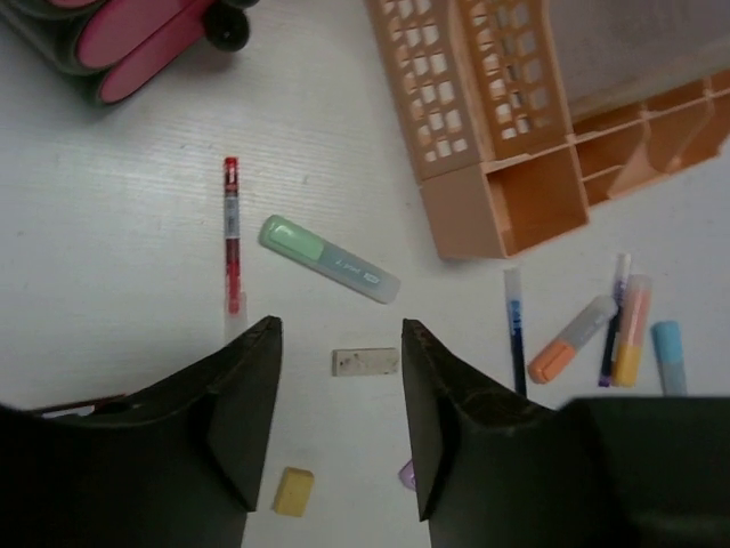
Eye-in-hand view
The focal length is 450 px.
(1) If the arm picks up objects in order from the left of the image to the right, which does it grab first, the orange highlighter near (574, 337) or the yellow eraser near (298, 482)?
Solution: the yellow eraser
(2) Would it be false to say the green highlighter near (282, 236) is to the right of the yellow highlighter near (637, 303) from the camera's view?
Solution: yes
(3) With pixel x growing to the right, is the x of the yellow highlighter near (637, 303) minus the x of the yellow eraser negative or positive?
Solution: positive
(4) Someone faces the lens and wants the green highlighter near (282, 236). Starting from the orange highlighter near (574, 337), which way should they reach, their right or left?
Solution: right
